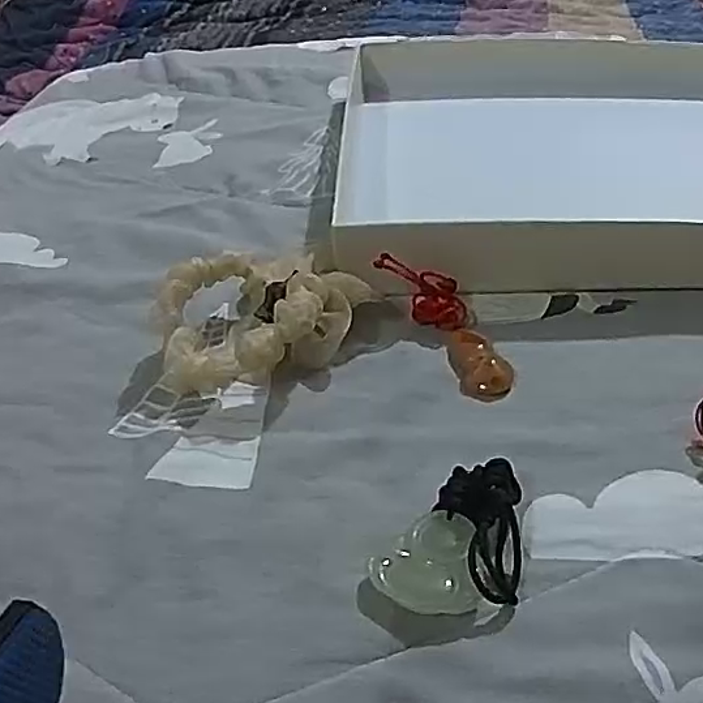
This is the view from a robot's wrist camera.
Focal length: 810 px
If this picture were projected onto a translucent screen, which side would the shallow white box at (514, 166) be on for someone watching from behind it: left or right?
Left
Say someone nudges the shallow white box at (514, 166) straight toward the middle of the picture. Would it slide right or left?
Left
